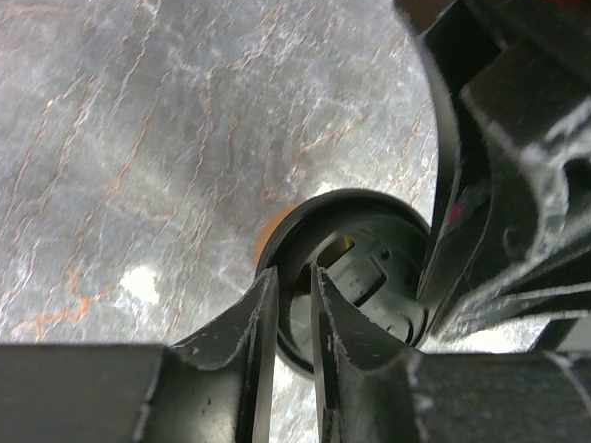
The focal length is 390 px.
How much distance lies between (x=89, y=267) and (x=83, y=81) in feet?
0.342

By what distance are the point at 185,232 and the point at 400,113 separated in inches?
6.39

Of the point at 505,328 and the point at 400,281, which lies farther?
the point at 505,328

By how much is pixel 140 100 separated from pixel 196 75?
0.115 ft

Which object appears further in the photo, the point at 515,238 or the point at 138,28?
the point at 138,28

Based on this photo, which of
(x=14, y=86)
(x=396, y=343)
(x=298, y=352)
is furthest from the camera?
(x=14, y=86)

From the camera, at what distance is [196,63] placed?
229mm

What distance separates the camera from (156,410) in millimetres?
31

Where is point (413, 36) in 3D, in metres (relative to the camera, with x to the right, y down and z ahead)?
(0.025, -0.039, 0.083)

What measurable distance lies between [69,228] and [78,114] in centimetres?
6.4

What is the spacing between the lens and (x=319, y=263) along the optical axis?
0.509ft

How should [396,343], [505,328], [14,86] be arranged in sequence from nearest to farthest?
[396,343]
[14,86]
[505,328]

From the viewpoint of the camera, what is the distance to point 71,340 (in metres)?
0.230

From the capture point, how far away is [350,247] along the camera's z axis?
0.518 feet

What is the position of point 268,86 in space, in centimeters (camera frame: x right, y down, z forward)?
(-1.7, -8.3, 24.2)

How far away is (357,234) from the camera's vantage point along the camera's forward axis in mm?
157

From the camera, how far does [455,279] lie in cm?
13.7

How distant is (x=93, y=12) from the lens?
21.2 centimetres

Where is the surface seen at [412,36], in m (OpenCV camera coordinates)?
(0.025, -0.040, 0.084)

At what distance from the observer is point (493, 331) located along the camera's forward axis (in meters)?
0.312

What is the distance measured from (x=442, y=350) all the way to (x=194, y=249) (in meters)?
0.203

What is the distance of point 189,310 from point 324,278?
14.5 centimetres
